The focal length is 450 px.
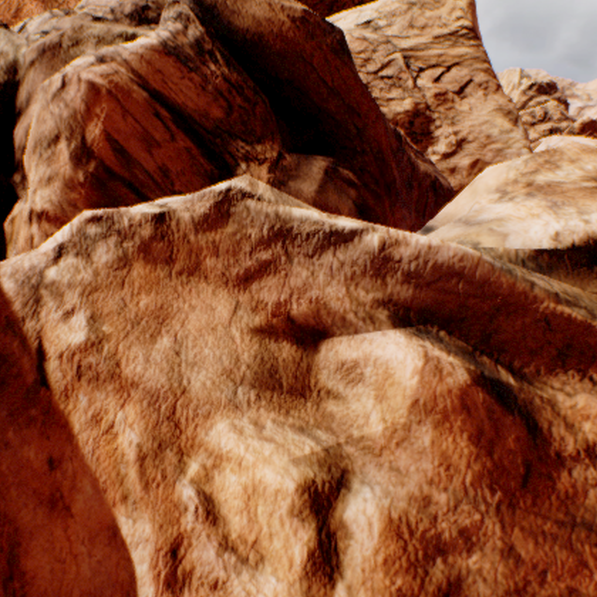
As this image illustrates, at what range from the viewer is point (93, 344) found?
4722 millimetres

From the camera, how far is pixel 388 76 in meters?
37.1

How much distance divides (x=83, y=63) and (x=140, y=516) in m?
7.84

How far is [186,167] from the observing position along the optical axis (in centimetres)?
886

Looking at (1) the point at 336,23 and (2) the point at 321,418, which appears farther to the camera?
(1) the point at 336,23

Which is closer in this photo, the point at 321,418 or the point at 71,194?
the point at 321,418

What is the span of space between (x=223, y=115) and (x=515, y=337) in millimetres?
8006

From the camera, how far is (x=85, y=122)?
7.61 meters

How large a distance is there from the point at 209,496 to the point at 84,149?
617cm

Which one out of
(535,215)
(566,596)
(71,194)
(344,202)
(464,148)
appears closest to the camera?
(566,596)

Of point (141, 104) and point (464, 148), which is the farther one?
point (464, 148)

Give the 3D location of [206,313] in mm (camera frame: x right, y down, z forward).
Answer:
(-1080, 181, 5180)

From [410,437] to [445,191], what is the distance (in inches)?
514

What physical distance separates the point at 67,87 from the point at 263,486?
24.5 ft

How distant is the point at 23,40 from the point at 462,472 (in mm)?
14169

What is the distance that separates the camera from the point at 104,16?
1275 centimetres

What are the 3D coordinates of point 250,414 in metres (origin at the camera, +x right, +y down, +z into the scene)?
(-0.51, 1.21, 4.64)

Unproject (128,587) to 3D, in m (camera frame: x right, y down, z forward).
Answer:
(-1.66, 2.83, 4.11)

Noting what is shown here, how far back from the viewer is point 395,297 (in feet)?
15.6

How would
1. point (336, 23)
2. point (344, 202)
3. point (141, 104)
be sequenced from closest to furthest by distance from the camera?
point (141, 104) → point (344, 202) → point (336, 23)

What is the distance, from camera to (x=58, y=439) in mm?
4509

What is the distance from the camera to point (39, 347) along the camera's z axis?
4.74 metres

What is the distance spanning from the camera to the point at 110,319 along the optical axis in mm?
4924
